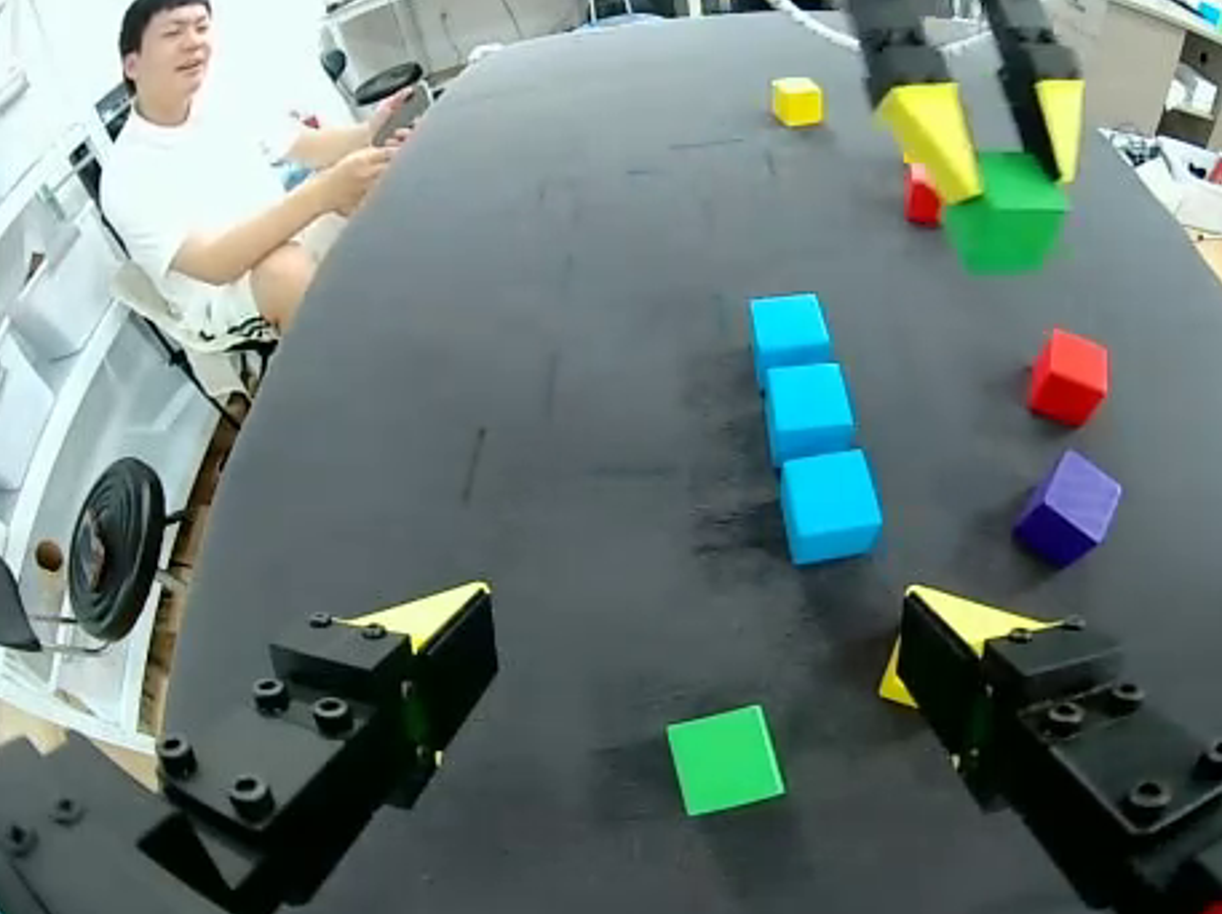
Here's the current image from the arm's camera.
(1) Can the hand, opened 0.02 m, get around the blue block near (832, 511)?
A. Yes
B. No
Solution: B
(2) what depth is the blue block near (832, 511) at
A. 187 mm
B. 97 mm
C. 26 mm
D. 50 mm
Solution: A
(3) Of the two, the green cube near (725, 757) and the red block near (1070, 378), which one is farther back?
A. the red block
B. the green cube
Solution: A
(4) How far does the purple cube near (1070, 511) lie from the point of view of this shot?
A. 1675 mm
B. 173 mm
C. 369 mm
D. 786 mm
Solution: B
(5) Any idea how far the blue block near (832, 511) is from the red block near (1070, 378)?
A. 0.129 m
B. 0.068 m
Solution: A
